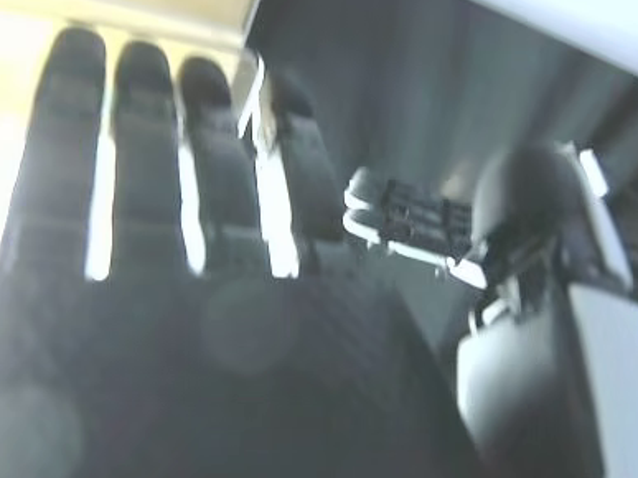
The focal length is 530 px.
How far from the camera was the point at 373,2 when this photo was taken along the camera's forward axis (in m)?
0.817

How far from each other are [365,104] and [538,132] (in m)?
0.278

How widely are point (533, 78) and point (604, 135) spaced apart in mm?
137

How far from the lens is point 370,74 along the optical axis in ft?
2.802

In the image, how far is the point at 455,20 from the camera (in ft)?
2.608

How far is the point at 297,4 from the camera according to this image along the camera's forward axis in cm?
83.9

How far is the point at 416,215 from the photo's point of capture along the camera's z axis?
1.519ft

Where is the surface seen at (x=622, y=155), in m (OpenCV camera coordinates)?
(0.458, -0.125, 0.778)

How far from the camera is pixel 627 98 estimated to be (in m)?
0.749

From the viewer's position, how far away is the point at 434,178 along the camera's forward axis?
0.876 meters

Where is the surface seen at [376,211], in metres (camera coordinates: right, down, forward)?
(0.049, -0.023, 0.448)

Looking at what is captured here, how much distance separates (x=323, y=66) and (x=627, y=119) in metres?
0.475

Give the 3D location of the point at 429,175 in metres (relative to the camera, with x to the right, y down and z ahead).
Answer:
(0.185, -0.107, 0.878)

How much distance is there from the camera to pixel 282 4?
84.1 cm

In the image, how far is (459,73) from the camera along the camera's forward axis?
2.681ft
